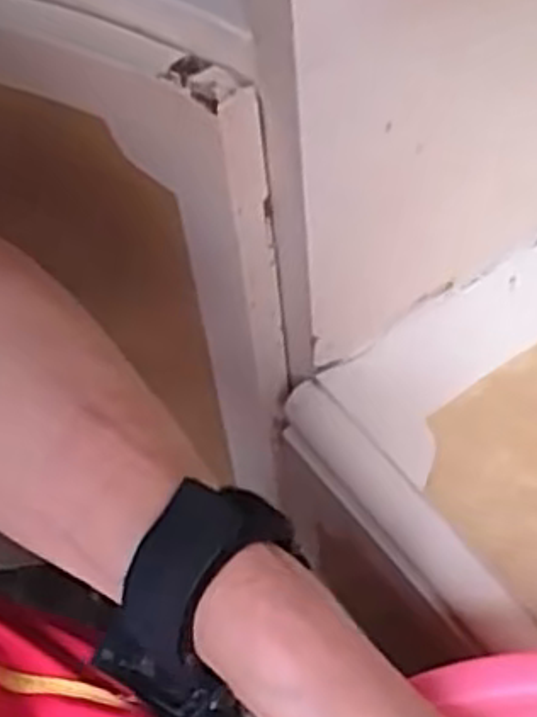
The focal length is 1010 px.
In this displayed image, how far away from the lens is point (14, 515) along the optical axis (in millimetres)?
310

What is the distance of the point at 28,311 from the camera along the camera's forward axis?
31.2cm

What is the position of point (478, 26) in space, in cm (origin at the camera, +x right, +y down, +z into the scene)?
(8.4, -12.8, 41.5)

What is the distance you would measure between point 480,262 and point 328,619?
1.024ft

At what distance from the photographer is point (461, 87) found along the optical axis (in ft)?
1.441

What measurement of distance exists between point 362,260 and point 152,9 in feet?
0.457

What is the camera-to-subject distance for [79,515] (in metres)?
0.295

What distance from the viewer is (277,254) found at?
1.566ft

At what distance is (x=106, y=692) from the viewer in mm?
393

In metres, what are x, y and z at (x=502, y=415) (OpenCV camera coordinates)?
(0.115, 0.028, 0.492)

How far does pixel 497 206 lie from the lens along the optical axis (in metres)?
0.521

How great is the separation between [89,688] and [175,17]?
0.844 ft

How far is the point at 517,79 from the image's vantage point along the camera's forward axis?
463mm

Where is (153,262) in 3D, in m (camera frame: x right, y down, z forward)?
(-0.051, -0.042, 0.494)

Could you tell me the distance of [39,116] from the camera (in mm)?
457

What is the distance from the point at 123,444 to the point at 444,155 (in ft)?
0.786

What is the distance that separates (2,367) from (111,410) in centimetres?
3.3
